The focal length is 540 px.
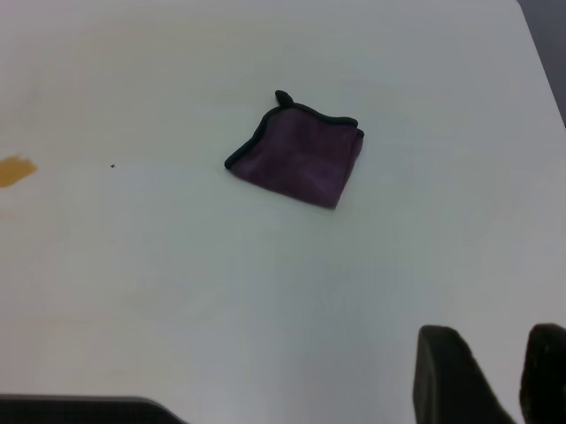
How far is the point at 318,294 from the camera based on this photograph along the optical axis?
51.2cm

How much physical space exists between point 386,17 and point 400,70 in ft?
0.336

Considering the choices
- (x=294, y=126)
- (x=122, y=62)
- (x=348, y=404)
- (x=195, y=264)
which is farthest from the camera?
(x=122, y=62)

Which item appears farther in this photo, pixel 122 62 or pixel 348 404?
pixel 122 62

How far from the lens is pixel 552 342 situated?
0.381 ft

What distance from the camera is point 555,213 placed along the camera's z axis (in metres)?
0.574

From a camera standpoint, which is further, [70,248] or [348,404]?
[70,248]

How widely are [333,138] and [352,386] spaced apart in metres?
0.269

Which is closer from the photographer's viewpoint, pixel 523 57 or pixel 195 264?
pixel 195 264

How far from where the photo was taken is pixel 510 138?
2.059ft

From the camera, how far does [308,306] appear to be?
506 mm

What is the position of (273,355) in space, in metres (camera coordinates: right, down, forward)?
(-0.004, 0.124, 0.480)

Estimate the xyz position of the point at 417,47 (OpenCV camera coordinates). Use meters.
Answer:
(0.182, -0.221, 0.706)

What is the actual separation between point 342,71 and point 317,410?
0.413 metres

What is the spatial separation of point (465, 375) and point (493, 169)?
0.549 metres

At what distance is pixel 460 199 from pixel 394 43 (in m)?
0.248

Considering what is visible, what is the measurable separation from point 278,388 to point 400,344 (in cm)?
11.7

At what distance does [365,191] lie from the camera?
58.0cm

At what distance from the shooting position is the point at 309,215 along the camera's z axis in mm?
560

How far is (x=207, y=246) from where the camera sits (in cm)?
53.6

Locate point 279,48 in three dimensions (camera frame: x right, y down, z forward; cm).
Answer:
(0.2, -21.7, 69.5)

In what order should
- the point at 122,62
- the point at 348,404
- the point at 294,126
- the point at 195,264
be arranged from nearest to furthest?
the point at 348,404
the point at 195,264
the point at 294,126
the point at 122,62

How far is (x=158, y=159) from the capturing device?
1.940 ft
